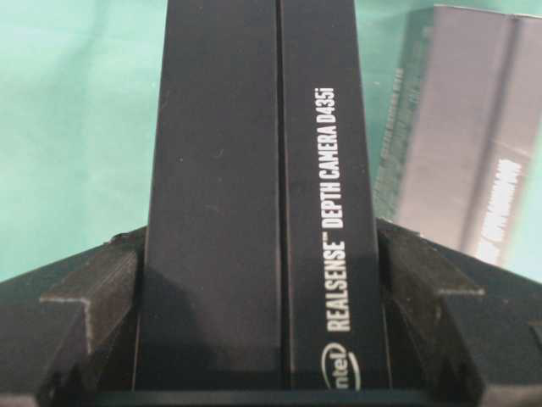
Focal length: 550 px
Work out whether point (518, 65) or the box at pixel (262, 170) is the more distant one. point (518, 65)
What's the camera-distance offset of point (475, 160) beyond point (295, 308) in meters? approx. 0.11 meters
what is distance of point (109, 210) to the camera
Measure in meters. approx. 0.36 meters
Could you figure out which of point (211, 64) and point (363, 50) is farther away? point (363, 50)
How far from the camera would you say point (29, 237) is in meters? approx. 0.37 meters
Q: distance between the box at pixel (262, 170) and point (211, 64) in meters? approx. 0.03 meters
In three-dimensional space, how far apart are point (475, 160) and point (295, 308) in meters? approx. 0.14 meters
